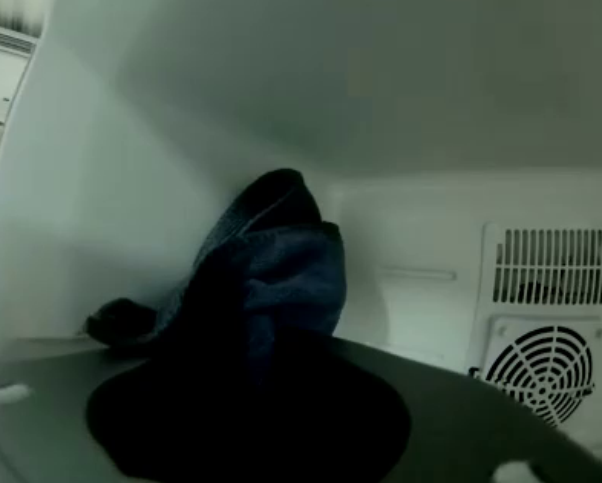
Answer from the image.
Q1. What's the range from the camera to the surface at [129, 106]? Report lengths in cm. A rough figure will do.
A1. 6cm

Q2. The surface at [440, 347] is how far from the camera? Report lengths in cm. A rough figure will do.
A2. 15cm

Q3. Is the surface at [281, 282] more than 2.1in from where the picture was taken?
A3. yes

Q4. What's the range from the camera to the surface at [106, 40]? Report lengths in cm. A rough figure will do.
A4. 4cm

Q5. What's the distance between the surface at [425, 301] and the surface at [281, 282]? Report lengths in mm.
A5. 111mm

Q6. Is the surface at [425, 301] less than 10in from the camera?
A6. yes

